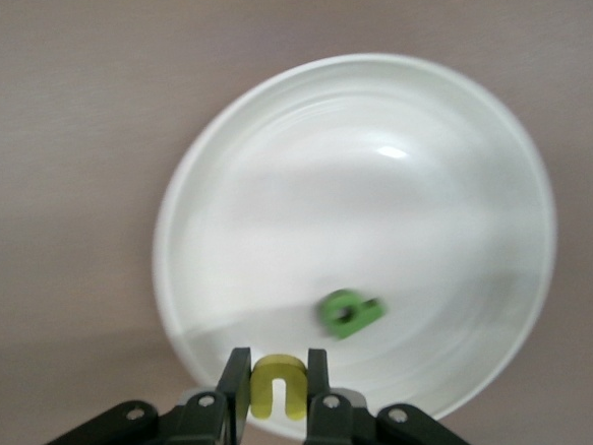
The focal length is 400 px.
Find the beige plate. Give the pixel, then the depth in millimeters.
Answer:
(467, 188), 206 millimeters

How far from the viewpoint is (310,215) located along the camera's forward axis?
0.206m

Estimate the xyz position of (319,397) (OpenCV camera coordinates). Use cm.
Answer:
(0.7, 5.3, 11.8)

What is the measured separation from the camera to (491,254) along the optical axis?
212 mm

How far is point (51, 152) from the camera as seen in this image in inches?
7.64

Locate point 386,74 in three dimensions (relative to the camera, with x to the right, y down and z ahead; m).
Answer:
(0.041, -0.068, 0.181)

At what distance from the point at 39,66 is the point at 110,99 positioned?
34 millimetres

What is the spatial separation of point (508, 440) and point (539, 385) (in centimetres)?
4.2

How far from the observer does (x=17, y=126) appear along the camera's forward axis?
191 mm

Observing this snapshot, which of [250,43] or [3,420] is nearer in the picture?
[250,43]

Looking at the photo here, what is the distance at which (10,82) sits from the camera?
187 mm

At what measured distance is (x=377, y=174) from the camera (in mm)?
204

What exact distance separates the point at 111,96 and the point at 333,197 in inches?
4.68

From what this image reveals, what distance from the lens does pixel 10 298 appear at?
0.206 meters

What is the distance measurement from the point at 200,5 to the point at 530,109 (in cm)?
17.8

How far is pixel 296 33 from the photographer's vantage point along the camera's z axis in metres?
0.193

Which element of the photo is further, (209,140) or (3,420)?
(3,420)
